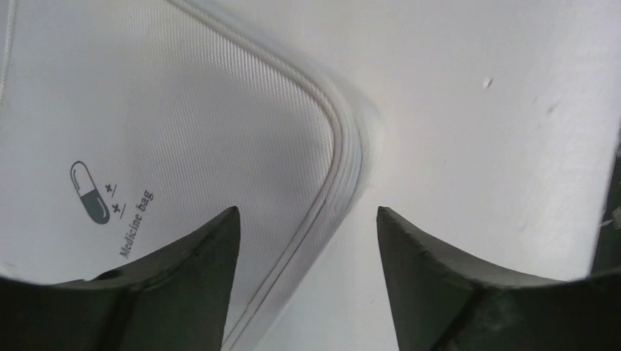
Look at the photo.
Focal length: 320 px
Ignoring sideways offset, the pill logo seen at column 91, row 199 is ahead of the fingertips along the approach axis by 3.7 centimetres.
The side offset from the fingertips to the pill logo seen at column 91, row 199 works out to 14.1 centimetres left.
